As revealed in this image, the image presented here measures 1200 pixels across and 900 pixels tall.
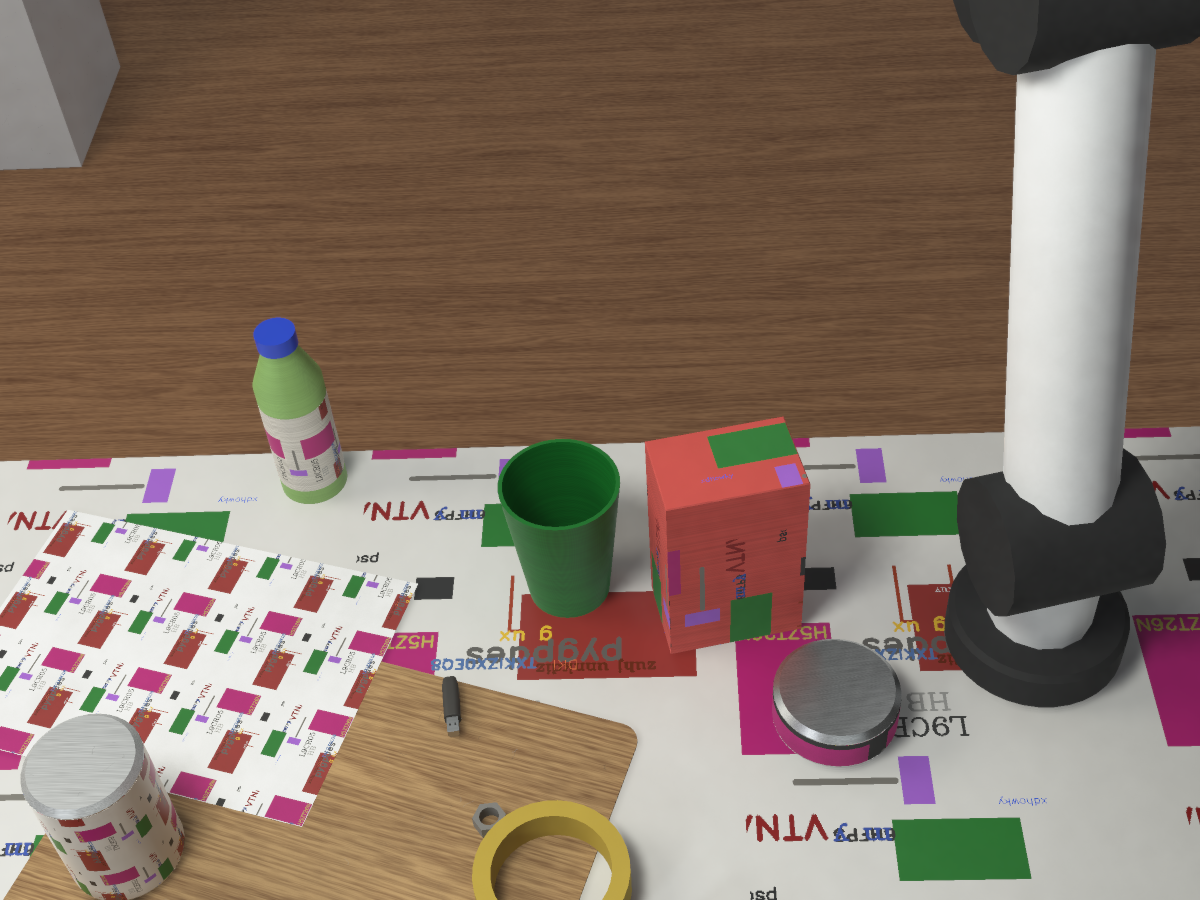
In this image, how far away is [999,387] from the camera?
2168 mm

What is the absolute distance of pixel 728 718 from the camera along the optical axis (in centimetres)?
108.5

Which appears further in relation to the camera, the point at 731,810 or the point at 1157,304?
the point at 1157,304

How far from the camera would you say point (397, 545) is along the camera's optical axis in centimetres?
120.7

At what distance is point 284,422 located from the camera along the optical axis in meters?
1.174

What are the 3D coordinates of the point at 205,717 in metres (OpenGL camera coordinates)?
(-0.275, -0.187, -1.106)

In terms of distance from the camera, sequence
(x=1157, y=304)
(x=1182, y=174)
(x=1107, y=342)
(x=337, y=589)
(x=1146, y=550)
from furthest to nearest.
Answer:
(x=1182, y=174), (x=1157, y=304), (x=337, y=589), (x=1146, y=550), (x=1107, y=342)

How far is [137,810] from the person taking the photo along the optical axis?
0.961 m

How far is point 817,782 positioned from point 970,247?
1.483 m

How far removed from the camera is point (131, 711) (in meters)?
1.113

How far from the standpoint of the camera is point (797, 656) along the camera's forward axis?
3.525 ft

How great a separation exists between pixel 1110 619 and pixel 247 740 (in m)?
0.597

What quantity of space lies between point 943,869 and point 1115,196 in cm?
42.9

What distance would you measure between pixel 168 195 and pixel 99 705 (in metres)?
1.604

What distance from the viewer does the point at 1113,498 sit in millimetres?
991

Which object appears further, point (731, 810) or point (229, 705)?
point (229, 705)

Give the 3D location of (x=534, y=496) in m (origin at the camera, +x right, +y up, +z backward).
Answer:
(-0.047, -0.033, -1.140)
